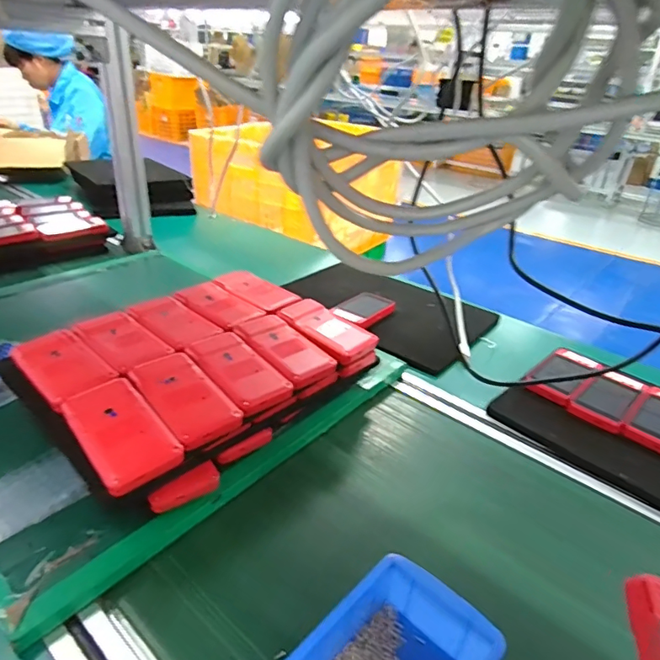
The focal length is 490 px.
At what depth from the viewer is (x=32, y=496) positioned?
0.449 metres

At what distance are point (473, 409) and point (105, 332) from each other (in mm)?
464

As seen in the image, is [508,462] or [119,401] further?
[508,462]

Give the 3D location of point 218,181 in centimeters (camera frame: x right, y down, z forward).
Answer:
(-34.7, -46.2, 150.8)

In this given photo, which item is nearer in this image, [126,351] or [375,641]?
[375,641]

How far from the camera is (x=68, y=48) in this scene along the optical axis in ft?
6.674

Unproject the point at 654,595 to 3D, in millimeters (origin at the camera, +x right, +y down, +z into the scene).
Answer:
(169, 139, 253)

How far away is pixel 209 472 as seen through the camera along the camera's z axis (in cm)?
45.5

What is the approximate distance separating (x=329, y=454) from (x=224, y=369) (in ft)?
0.504

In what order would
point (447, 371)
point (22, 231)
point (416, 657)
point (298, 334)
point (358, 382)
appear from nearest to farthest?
point (416, 657), point (298, 334), point (358, 382), point (447, 371), point (22, 231)

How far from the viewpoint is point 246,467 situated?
1.625 feet

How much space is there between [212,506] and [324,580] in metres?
0.123

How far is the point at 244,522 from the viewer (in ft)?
1.531

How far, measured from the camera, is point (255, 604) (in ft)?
1.341

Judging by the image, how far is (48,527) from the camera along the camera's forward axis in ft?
1.368

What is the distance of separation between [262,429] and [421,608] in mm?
221

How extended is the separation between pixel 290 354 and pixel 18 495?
11.36 inches

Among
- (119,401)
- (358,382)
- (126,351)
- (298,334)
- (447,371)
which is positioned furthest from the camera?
(447,371)

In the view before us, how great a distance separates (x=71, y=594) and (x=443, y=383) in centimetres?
50.0

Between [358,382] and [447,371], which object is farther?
[447,371]

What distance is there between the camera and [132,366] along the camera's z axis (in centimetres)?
49.0

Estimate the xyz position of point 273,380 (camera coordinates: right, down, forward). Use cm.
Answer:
(-5.8, 5.1, 49.5)

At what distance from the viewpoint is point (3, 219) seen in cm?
101.4
